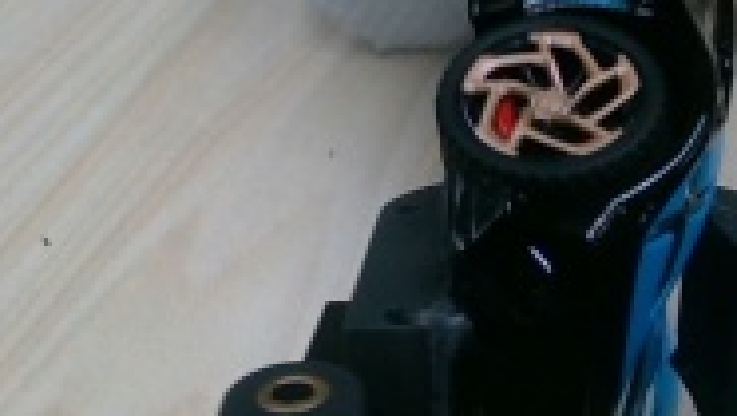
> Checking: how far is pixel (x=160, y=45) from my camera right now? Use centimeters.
Somewhere near 20.1cm.
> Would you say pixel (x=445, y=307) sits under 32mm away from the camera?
Nope.
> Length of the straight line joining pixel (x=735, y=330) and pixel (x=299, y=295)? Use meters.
That's roughly 0.085m.
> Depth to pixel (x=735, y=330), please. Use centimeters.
8.1cm, roughly.
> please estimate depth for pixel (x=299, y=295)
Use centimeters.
Pixel (x=299, y=295) sits about 15.2cm away.
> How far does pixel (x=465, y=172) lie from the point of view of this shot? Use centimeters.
That's 7.8cm.
